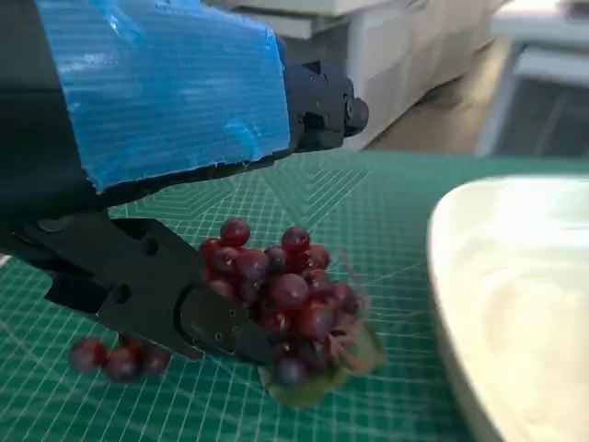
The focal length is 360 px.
Point (556, 107) is at a depth of 1.151 m.
Between point (551, 124) and point (432, 362), the object deeper in the scene is point (551, 124).
The estimated distance from point (523, 309) to point (292, 180) is 0.219 m.
Point (556, 107) and point (460, 91) sit about 1.751 m from each other.
Relative to the camera, point (523, 309) sits at a depth of 0.236 m.
The direct distance between point (303, 403) and point (551, 124) works out to 1.373 m.
Point (292, 180) is at a depth of 0.357 m.
